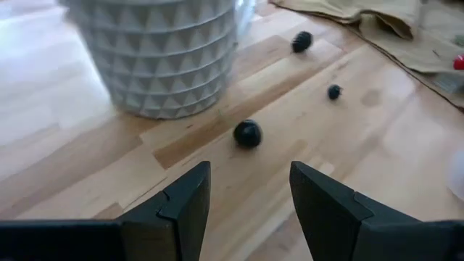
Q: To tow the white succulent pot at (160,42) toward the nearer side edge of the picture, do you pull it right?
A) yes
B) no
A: B
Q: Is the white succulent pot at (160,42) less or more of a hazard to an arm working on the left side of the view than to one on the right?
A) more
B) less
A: A
